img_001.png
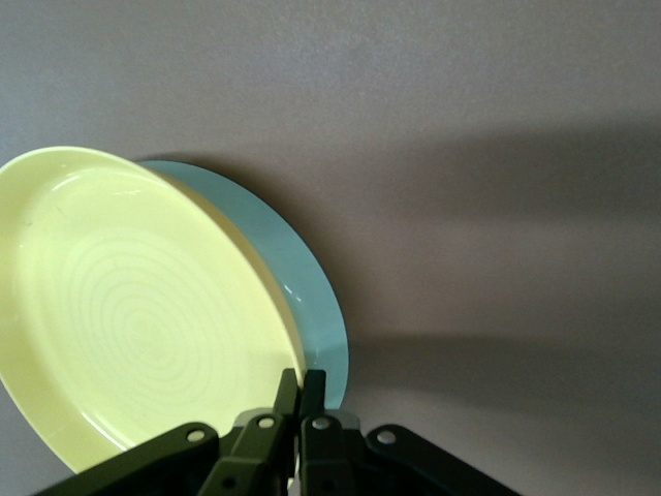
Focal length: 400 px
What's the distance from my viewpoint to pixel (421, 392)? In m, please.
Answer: 0.181 meters
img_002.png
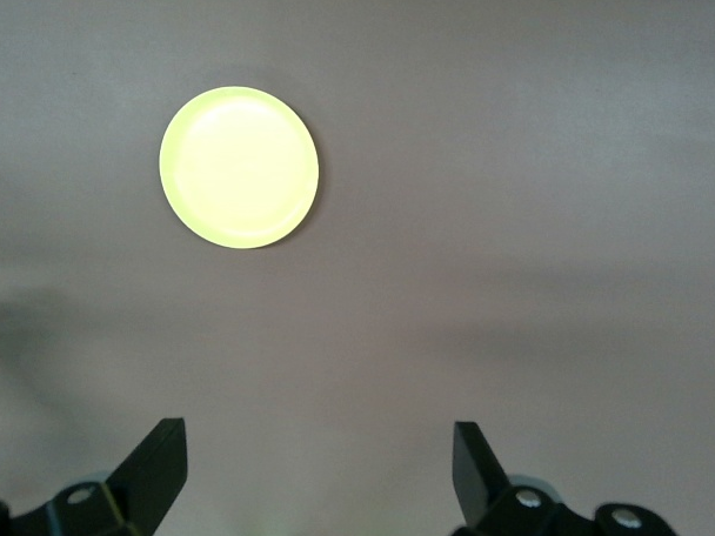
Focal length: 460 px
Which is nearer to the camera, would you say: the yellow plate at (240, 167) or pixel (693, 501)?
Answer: The yellow plate at (240, 167)
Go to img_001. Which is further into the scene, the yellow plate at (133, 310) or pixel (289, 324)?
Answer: The yellow plate at (133, 310)
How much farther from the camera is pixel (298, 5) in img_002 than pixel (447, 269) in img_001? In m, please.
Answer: 0.344 meters
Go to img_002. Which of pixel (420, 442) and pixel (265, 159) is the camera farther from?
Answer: Pixel (420, 442)
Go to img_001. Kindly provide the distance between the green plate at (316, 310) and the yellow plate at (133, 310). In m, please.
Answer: 0.091 meters
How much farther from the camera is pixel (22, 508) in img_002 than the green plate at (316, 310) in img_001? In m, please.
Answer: 0.471 meters
